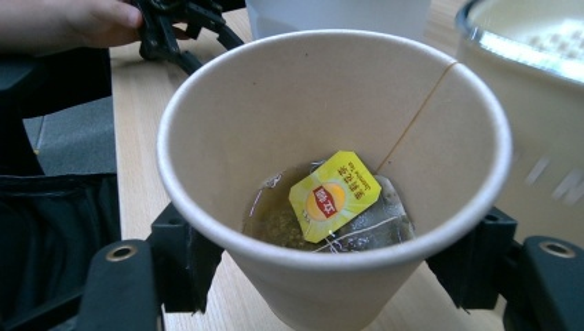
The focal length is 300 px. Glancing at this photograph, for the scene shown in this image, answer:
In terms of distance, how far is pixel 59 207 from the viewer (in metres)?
0.321

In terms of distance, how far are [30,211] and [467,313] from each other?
1.301ft

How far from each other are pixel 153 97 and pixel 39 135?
1.554 m

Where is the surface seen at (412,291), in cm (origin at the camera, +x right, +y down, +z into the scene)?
(7.0, 7.3, 17.1)

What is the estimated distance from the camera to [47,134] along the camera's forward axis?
146.5 centimetres

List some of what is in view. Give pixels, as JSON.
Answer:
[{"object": "yellow tag", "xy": [335, 195]}]

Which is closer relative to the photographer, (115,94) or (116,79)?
(115,94)

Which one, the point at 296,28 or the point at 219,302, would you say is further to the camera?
the point at 296,28

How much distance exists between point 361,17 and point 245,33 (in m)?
0.268

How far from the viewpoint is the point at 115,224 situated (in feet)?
1.040

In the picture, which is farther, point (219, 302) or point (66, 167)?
point (66, 167)

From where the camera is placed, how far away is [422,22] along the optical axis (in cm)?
30.7

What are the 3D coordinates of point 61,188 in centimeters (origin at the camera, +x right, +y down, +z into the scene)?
(-26.2, 2.6, 33.8)

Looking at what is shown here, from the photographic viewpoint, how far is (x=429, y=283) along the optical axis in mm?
174

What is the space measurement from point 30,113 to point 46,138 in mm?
177

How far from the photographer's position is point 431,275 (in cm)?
17.7

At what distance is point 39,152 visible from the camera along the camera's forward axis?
1.373 m

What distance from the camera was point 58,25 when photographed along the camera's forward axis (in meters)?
0.346
